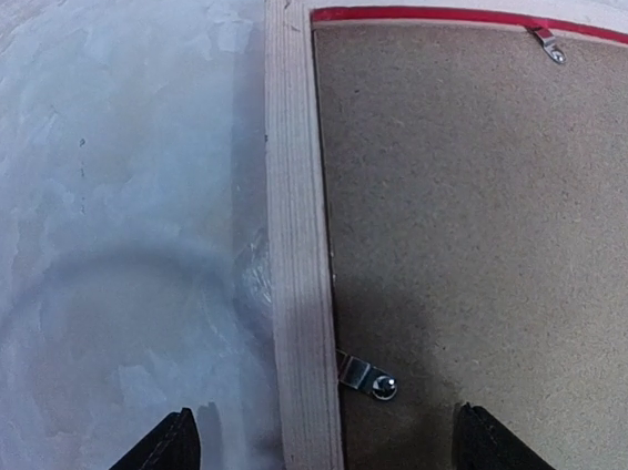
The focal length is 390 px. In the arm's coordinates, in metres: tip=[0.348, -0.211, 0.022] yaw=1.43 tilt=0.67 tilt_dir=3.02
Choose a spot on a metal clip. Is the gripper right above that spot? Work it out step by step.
Metal clip: pixel (360, 376)
Spot straight below the gripper: (325, 432)
Error right in the image ≈ 0.009 m
Error up in the image ≈ 0.014 m
Image right, in the arm's axes = (cos(yaw), sin(yaw)) = (cos(1.43), sin(1.43)) = (0.140, 0.990)
Image up, in the arm's axes = (-sin(yaw), cos(yaw)) = (-0.990, 0.140)
Move = error right × image right + error up × image up = 0.009 × (0.140, 0.990) + 0.014 × (-0.990, 0.140) = (-0.013, 0.011) m
Goal = tip + move = (0.348, -0.211) + (-0.013, 0.011) = (0.335, -0.200) m
Length of the move = √((-0.013)² + 0.011²) = 0.017 m
Lined up (within 0.02 m)? 0.017 < 0.02, so yes
